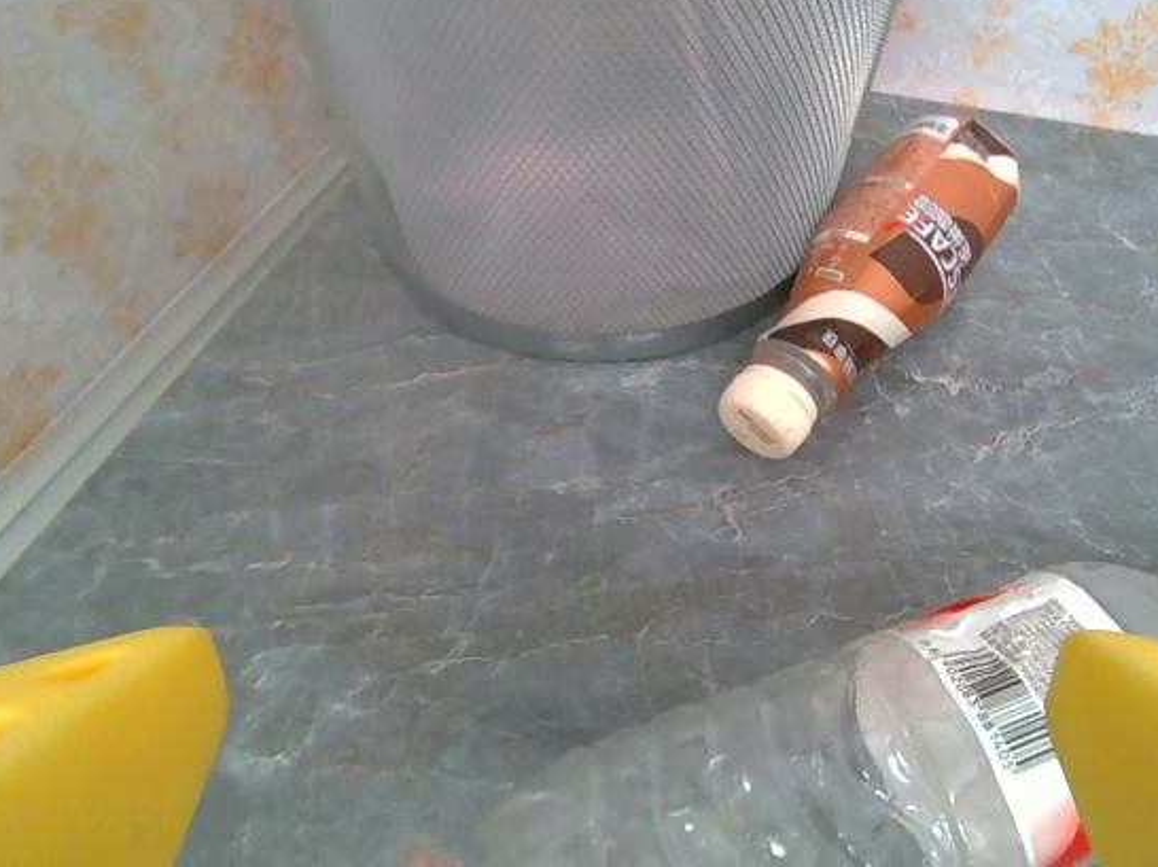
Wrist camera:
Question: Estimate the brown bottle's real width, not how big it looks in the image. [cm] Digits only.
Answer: 5

